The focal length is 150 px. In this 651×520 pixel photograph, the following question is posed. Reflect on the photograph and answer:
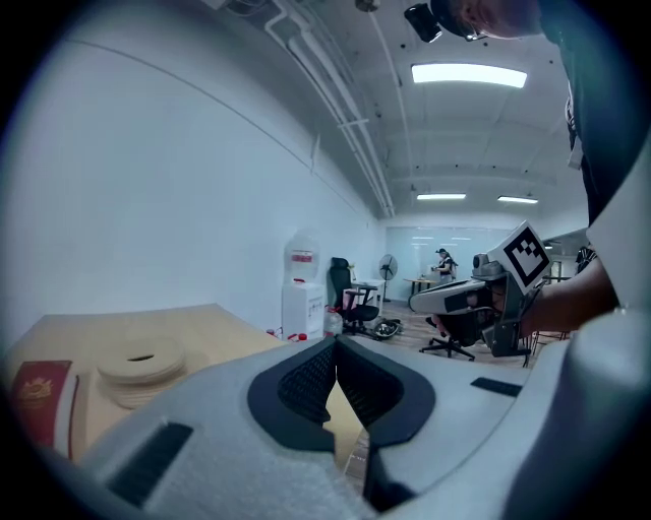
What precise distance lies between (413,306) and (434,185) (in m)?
5.142

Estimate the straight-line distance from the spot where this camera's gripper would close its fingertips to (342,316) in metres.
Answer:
1.919

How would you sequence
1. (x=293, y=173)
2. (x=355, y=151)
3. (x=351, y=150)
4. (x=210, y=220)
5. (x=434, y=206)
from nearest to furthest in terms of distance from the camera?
(x=210, y=220), (x=293, y=173), (x=355, y=151), (x=351, y=150), (x=434, y=206)

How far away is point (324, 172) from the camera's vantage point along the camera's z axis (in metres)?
1.956

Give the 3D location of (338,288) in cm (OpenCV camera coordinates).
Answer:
(11.2, 37.4, 207.6)

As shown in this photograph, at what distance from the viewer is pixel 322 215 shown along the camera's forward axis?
1977mm

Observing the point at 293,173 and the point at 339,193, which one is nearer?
the point at 293,173

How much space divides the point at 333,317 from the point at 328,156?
7.307 feet

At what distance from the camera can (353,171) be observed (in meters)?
2.935

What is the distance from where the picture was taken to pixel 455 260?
3.721m

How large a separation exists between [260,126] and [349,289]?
2.109 meters

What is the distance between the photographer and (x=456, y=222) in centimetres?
371.5

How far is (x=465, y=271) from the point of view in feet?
11.615

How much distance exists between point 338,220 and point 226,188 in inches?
67.30

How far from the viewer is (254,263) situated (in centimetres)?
112.8

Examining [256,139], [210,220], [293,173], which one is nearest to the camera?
[210,220]

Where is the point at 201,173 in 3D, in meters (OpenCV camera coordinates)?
(-0.784, -0.544, 0.705)

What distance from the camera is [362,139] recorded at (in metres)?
1.863

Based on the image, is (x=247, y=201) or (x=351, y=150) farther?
(x=351, y=150)

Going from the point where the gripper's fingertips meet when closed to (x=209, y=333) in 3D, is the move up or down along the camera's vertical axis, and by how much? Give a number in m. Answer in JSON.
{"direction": "down", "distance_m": 0.230}

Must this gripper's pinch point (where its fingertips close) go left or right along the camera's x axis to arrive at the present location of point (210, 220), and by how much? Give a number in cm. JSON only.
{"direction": "left", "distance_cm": 75.5}

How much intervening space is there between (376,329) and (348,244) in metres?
1.521

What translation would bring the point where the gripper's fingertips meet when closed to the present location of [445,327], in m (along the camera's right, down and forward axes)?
(0.178, 0.054, 0.094)

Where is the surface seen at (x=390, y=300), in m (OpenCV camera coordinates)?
(1.869, 1.202, 4.546)

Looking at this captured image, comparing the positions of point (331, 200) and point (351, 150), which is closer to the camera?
point (331, 200)

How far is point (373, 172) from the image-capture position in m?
2.557

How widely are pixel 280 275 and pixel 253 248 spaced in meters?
0.369
